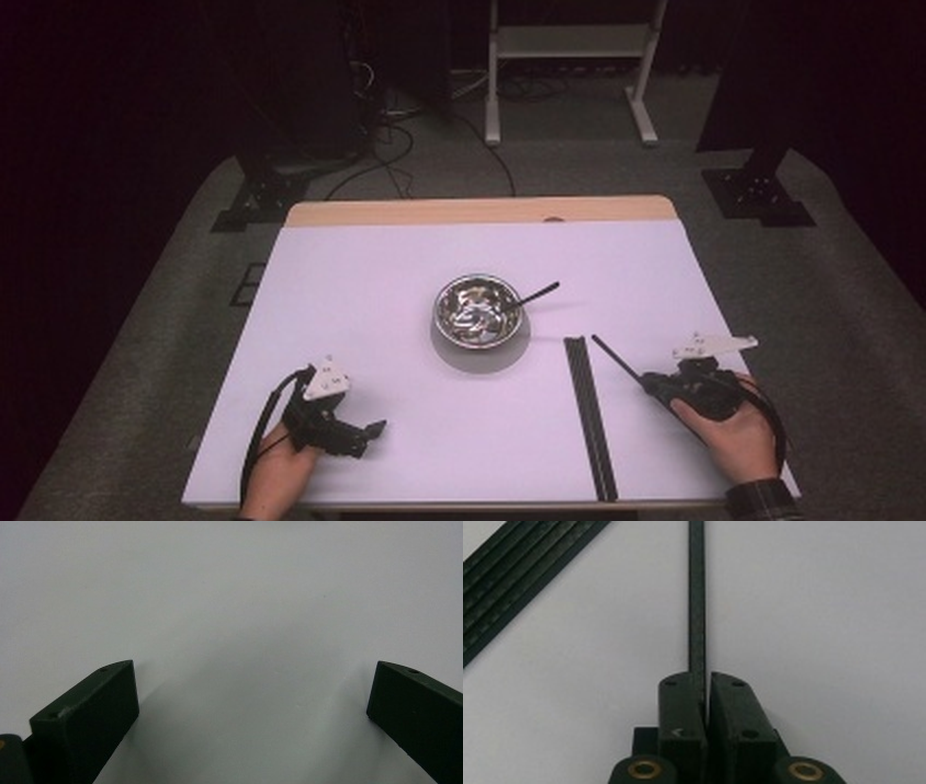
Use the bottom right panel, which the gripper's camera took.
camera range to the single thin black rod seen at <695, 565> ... 5.6 inches.
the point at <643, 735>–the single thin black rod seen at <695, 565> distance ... 2.9 inches.
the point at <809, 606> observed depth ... 5.4 inches.
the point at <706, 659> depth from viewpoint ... 4.9 inches.
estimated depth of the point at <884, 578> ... 5.6 inches.
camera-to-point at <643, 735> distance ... 3.5 inches.
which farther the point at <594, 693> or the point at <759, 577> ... The point at <759, 577>.
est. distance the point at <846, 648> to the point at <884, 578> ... 1.3 inches.
